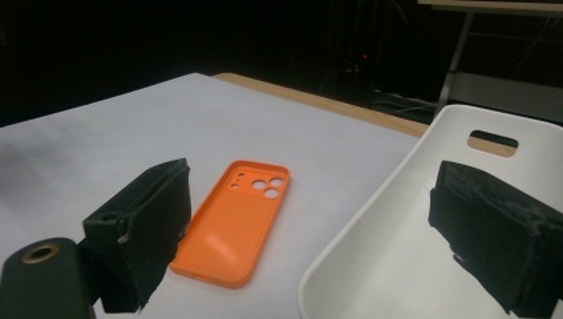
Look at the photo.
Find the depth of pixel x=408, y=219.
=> Its depth is about 28.2 centimeters.
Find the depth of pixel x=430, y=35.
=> Its depth is about 183.2 centimeters.
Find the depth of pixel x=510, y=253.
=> Its depth is about 6.4 centimeters.
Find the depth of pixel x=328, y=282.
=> Its depth is about 15.2 centimeters.
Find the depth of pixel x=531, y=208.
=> Its depth is about 6.3 centimeters.
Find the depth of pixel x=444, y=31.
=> Its depth is about 178.1 centimeters.
